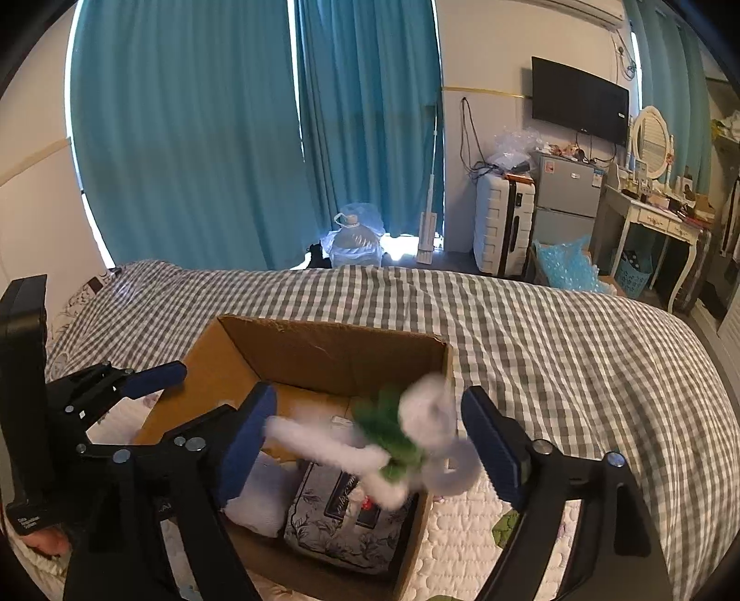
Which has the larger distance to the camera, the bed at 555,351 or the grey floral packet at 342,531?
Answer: bed
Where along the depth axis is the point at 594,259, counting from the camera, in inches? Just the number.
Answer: 59.1
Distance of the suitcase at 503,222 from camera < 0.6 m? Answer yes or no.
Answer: no
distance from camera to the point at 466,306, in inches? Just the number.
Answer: 14.2
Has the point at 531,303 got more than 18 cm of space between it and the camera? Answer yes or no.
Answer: yes
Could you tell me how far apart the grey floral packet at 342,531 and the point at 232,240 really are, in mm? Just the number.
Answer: 1351
